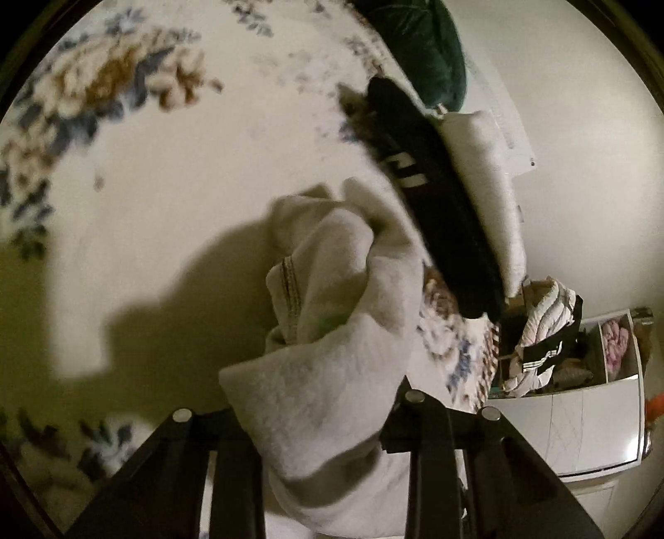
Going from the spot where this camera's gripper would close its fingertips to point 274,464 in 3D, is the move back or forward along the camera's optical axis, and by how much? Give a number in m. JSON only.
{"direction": "back", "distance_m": 0.070}

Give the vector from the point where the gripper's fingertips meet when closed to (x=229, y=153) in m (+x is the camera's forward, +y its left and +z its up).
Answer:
(0.031, 0.075, 0.127)

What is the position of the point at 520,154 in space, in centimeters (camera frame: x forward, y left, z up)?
(131.2, -137.5, 89.7)

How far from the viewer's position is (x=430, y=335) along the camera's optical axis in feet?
1.082

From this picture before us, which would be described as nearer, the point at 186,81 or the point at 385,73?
the point at 186,81

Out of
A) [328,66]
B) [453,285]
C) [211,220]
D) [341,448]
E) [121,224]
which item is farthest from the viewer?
[453,285]

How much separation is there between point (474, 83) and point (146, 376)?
76.98 inches

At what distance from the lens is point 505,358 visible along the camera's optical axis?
1456 mm

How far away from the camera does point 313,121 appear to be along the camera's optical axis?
23.8cm

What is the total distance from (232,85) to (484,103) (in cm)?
180.0

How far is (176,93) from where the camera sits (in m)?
0.128

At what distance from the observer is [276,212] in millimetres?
185

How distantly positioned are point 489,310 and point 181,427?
464 mm

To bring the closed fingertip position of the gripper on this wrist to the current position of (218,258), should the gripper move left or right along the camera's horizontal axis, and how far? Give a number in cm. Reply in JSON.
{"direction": "left", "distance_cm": 7.0}

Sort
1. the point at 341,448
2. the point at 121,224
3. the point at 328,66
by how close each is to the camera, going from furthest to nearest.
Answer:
1. the point at 328,66
2. the point at 121,224
3. the point at 341,448

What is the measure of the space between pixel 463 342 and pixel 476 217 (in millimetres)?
230

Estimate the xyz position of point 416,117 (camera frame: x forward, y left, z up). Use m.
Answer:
(0.283, -0.115, 0.219)

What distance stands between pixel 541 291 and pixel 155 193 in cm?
239.4

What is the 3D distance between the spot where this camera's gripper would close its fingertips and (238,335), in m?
0.060

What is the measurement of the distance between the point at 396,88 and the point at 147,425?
1.409 feet

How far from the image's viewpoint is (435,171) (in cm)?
31.0

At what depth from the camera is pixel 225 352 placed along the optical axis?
14.0 centimetres

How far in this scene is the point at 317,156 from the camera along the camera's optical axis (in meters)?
0.233

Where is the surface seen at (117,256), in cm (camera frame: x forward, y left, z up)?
(10.1, 11.5, 1.1)

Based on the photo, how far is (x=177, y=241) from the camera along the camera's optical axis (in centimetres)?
12.9

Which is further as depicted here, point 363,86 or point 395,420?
point 363,86

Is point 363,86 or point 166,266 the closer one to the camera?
point 166,266
